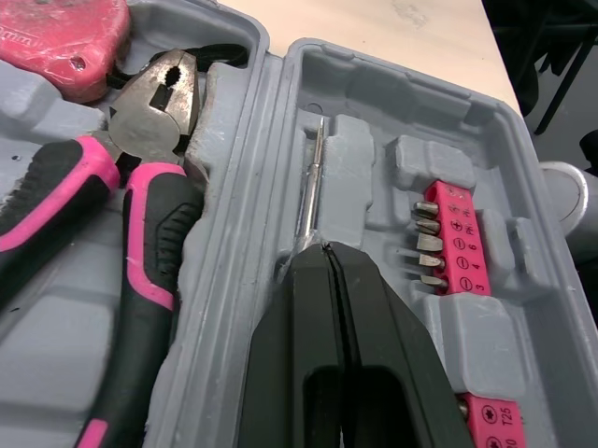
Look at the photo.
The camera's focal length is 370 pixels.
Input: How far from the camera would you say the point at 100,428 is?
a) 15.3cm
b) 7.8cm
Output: b
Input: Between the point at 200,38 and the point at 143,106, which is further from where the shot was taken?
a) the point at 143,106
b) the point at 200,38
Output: b
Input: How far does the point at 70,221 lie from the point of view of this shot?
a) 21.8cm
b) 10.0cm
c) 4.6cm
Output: b
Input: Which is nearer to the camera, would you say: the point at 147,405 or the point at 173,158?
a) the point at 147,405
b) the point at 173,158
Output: a
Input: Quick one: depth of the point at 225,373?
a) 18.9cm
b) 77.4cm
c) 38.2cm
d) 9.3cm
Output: d
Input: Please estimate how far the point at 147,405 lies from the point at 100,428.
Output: 1.0cm
